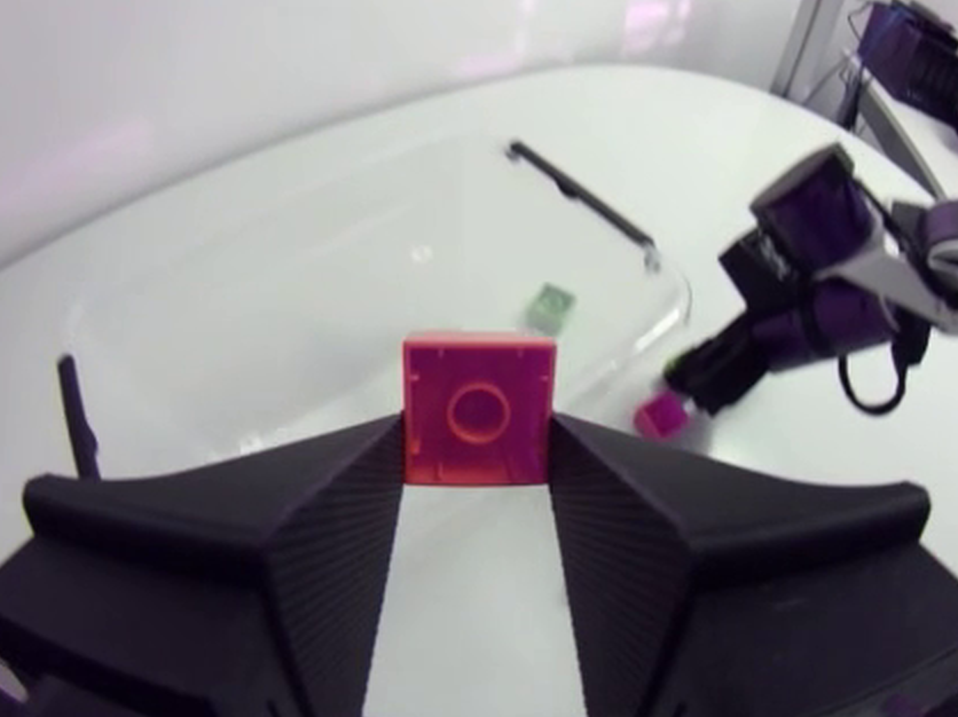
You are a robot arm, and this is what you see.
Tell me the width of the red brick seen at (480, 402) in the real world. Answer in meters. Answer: 0.030 m
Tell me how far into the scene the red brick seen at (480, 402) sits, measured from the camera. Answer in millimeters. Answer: The depth is 103 mm.
